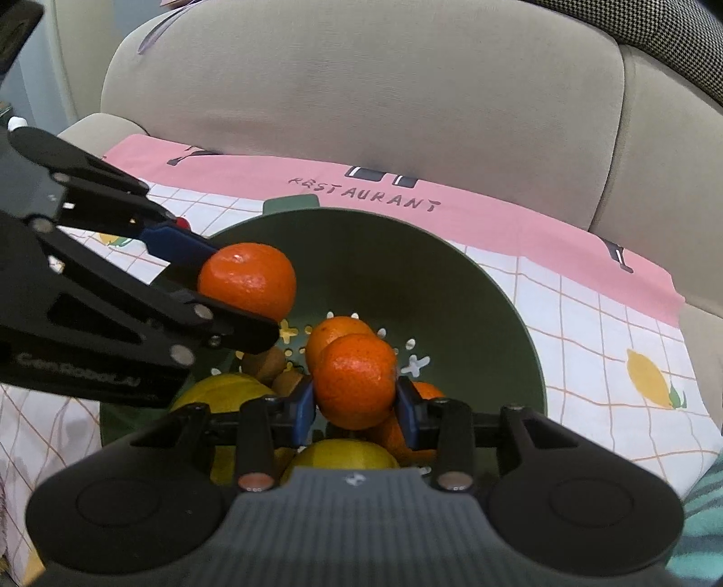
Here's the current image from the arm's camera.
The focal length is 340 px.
The dark green colander at 452,289 is at a depth of 179 millimetres.
The depth of the surface at 114,63 minus the depth of the green bowl at 506,316 comes out to 296 millimetres.
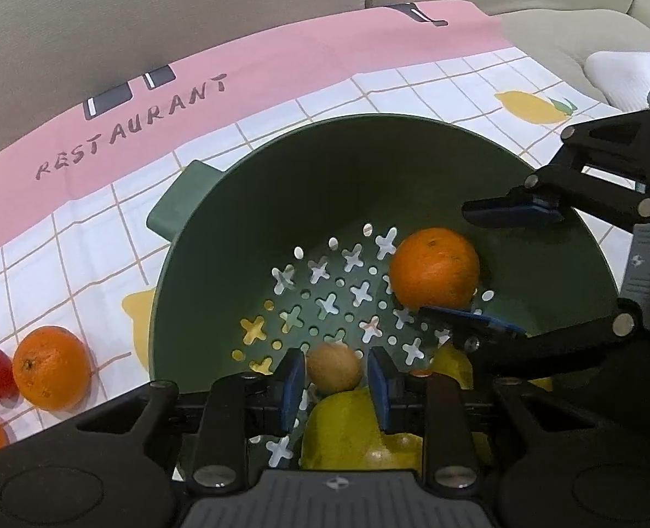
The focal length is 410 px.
The small brown fruit at 334,367 is at a depth of 153 millimetres.
The depth of the checked cloth at 62,233 minus the depth of the surface at 167,222 comes out to 89 millimetres.
